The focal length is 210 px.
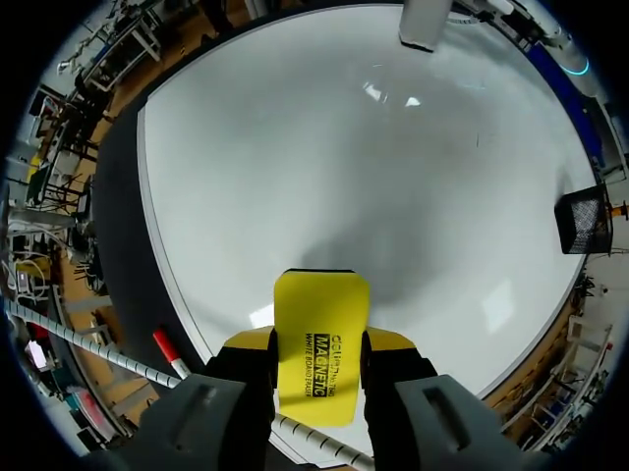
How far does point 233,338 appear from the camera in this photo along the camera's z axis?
8.2 cm

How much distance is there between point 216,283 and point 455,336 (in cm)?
21.4

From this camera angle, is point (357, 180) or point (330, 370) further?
point (357, 180)

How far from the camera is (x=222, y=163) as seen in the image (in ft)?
0.531

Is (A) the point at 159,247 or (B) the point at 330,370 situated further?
(A) the point at 159,247

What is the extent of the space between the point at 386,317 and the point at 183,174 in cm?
22.5

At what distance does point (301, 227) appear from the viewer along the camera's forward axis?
6.07 inches

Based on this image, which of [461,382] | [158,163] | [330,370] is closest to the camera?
[330,370]

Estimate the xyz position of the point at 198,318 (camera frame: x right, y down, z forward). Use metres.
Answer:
(-0.111, 0.072, 0.156)

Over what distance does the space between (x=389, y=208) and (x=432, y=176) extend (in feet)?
0.168

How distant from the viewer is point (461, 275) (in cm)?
14.4

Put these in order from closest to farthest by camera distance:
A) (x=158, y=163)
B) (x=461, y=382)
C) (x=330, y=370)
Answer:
(x=330, y=370) < (x=461, y=382) < (x=158, y=163)

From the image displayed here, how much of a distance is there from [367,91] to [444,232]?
14.7cm

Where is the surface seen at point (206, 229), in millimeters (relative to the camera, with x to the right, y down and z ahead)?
(-97, -10, 159)

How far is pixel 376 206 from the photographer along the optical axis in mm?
151

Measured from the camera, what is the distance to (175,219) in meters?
0.162

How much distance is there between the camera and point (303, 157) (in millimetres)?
157

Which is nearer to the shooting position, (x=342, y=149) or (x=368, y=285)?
(x=368, y=285)

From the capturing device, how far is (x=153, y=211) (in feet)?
0.542

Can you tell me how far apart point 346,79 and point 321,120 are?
61mm

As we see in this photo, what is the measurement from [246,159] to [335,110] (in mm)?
90

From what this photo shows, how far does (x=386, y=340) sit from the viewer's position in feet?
0.277

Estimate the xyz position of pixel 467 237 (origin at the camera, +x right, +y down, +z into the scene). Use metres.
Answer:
(0.127, -0.002, 0.145)
